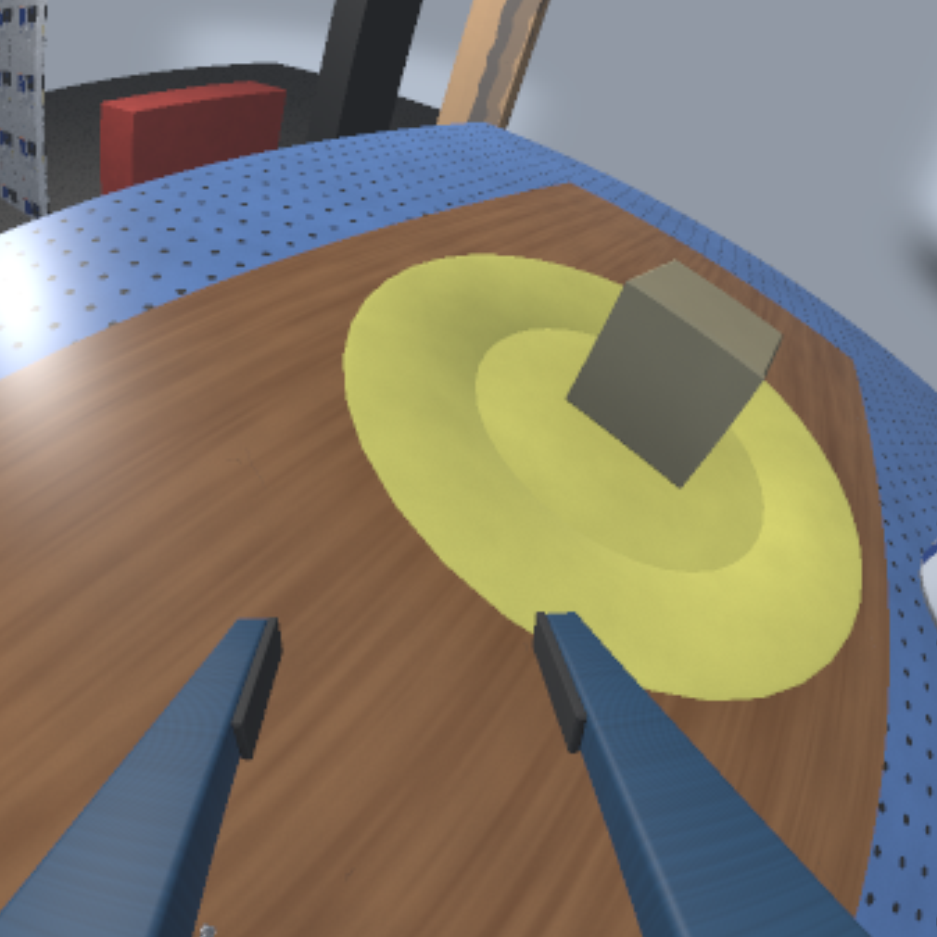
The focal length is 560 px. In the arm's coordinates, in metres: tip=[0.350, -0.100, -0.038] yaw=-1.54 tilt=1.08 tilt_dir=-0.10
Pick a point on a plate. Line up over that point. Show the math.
Plate: pixel (588, 501)
Going straight down, the gripper lands at: (375, 691)
Error right in the image ≈ 0.070 m
Error up in the image ≈ 0.067 m
Image right, in the arm's axes = (cos(yaw), sin(yaw)) = (cos(-1.54), sin(-1.54)) = (0.031, -1.000)
Image up, in the arm's axes = (-sin(yaw), cos(yaw)) = (1.000, 0.031)
Move = error right × image right + error up × image up = 0.070 × (0.031, -1.000) + 0.067 × (1.000, 0.031) = (0.069, -0.068) m
New position = tip + move = (0.350, -0.100) + (0.069, -0.068) = (0.419, -0.168) m
Distance to move = √(0.069² + (-0.068)²) = 0.097 m
Lined up to begin with (within 0.02 m)? 0.097 ≥ 0.02, so no
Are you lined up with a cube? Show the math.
Cube: pixel (674, 368)
Going straight down, the gripper lands at: (375, 691)
Error right in the image ≈ 0.095 m
Error up in the image ≈ 0.097 m
Image right, in the arm's axes = (cos(yaw), sin(yaw)) = (cos(-1.54), sin(-1.54)) = (0.031, -1.000)
Image up, in the arm's axes = (-sin(yaw), cos(yaw)) = (1.000, 0.031)
Move = error right × image right + error up × image up = 0.095 × (0.031, -1.000) + 0.097 × (1.000, 0.031) = (0.100, -0.092) m
New position = tip + move = (0.350, -0.100) + (0.100, -0.092) = (0.450, -0.192) m
Distance to move = √(0.100² + (-0.092)²) = 0.136 m
Lined up (within 0.02 m)? 0.136 ≥ 0.02, so no
